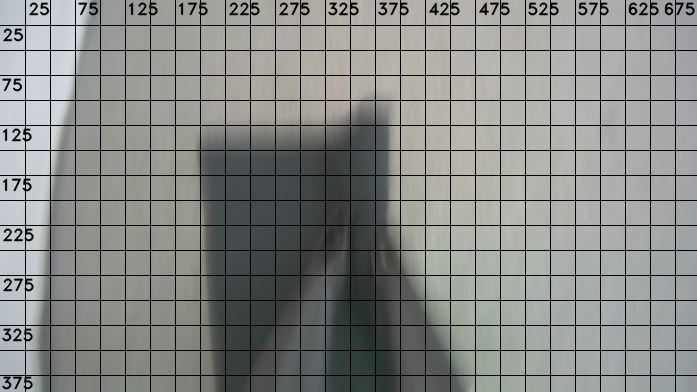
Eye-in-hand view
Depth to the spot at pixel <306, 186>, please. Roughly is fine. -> ~100 millimeters
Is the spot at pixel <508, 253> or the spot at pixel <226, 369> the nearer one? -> the spot at pixel <226, 369>
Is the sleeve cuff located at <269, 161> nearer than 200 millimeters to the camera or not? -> yes
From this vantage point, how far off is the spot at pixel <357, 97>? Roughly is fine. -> ~111 millimeters
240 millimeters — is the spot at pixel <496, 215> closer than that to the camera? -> yes
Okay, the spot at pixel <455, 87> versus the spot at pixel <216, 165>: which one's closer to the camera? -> the spot at pixel <216, 165>
